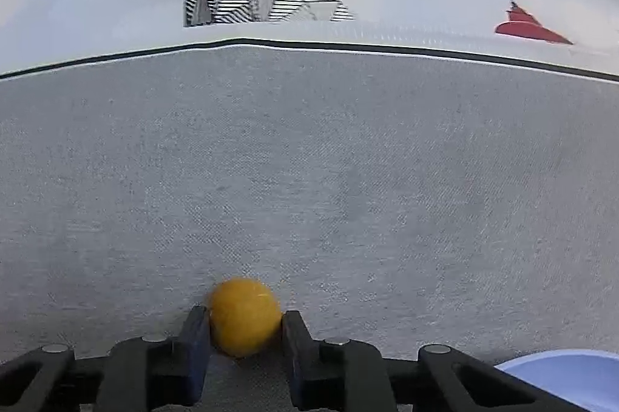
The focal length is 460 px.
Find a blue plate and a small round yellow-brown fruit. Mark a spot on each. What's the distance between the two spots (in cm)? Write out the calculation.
Blue plate: at (616, 388), depth ≈ 12.1 cm
Small round yellow-brown fruit: at (246, 311), depth ≈ 13.7 cm
Gap in the image plane ≈ 14.6 cm
Depth gap = 13.7 - 12.1 = 1.6 cm
Straight-line distance = sqrt(gap in the image plane^2 + depth gap^2) = sqrt(14.6^2 + 1.6^2) = 14.7 cm
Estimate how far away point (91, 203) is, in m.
0.203
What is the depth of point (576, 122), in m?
0.231
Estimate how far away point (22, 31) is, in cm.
30.7
